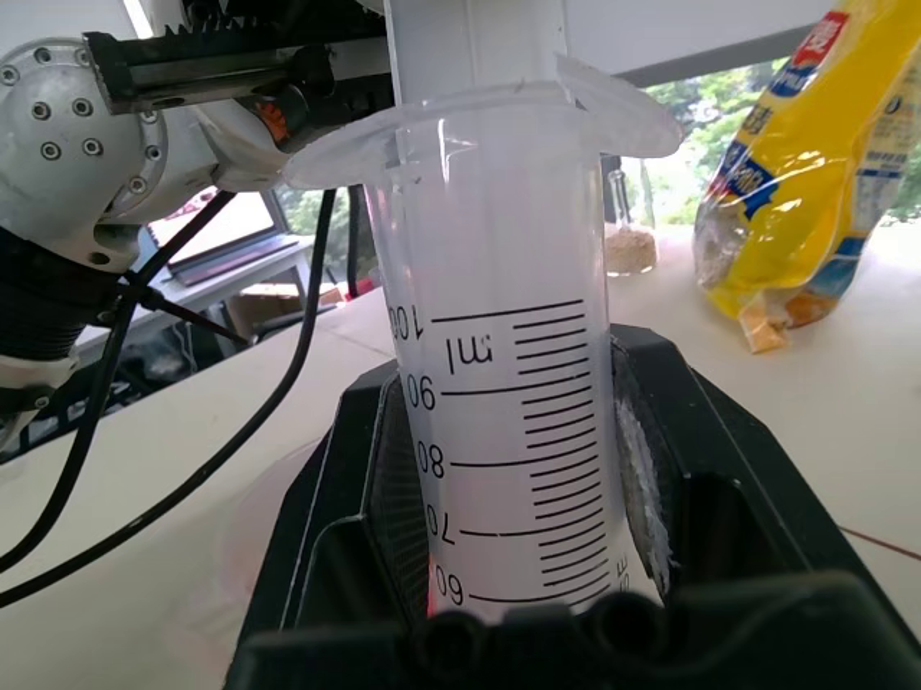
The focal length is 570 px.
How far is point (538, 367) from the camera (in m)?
0.077
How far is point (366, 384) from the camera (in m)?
0.089
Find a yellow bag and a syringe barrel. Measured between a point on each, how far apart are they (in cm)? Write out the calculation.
Yellow bag: at (783, 174), depth ≈ 33.4 cm
Syringe barrel: at (513, 433), depth ≈ 7.8 cm
Difference across the image ≈ 22.1 cm
Depth difference = 33.4 - 7.8 = 25.6 cm
Distance = sqrt(difference across the image^2 + depth difference^2) = sqrt(22.1^2 + 25.6^2) = 33.8 cm
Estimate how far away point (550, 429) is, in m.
0.079
